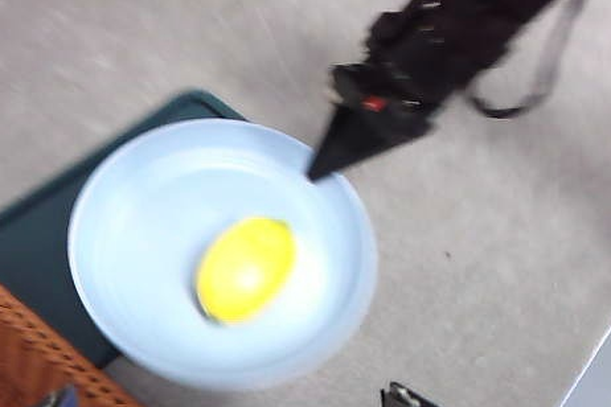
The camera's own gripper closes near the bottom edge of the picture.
Input: lateral offset of the black tray at (17,246) from the gripper fingers in millimeters? Roughly is fine.
Output: 173 millimeters to the left
Input: What is the forward (approach-axis) distance from the jaw tips to the black tray at (17,246) in millimeters? Roughly is fine.
Output: 351 millimeters
